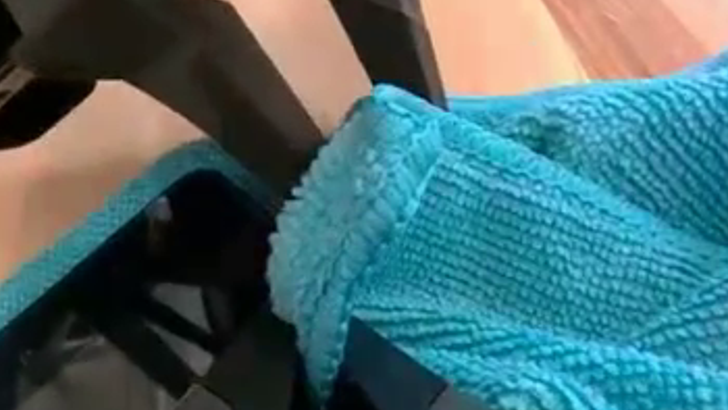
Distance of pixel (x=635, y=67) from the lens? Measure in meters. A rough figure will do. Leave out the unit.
0.16

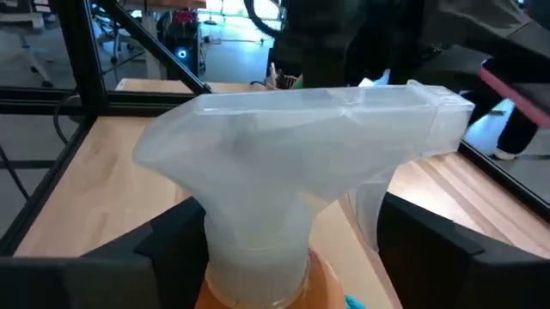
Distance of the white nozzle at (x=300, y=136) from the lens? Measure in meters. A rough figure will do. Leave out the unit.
0.06

